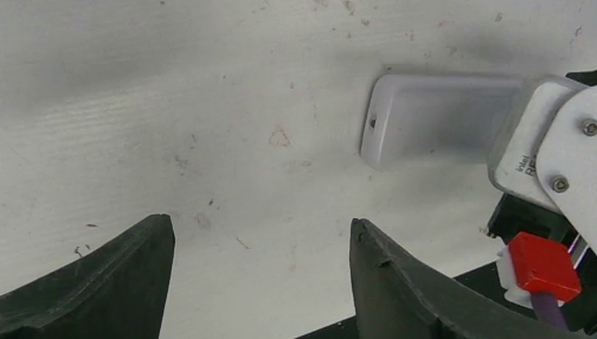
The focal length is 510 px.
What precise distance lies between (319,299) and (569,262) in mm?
195

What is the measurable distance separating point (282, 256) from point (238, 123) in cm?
9.2

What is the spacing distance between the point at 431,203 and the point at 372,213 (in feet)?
0.160

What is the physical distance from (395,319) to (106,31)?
0.174 meters

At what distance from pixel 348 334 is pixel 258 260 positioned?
0.357 ft

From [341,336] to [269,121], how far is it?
0.178 meters

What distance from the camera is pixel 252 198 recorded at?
27.9cm

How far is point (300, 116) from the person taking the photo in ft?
0.894

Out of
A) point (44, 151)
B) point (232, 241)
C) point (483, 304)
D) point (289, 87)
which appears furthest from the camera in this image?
point (232, 241)

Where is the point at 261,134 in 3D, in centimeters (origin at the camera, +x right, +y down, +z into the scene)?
(-2.0, -1.8, 26.5)

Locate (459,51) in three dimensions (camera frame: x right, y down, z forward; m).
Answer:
(0.094, -0.070, 0.306)

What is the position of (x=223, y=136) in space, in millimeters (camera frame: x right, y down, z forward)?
(-38, -16, 256)

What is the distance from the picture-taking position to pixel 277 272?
309 millimetres

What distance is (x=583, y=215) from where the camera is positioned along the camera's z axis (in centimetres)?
16.8

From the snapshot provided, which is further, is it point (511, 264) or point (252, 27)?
point (252, 27)

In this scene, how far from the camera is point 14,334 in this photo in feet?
0.207

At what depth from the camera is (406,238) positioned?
1.154 feet

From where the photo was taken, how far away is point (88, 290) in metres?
0.088

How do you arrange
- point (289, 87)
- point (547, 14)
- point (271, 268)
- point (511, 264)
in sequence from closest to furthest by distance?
point (511, 264) < point (289, 87) < point (271, 268) < point (547, 14)

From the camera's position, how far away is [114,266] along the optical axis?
10.1 centimetres

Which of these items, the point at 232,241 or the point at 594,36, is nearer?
the point at 232,241

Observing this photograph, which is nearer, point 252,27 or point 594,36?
point 252,27

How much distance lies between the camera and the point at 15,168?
0.704ft
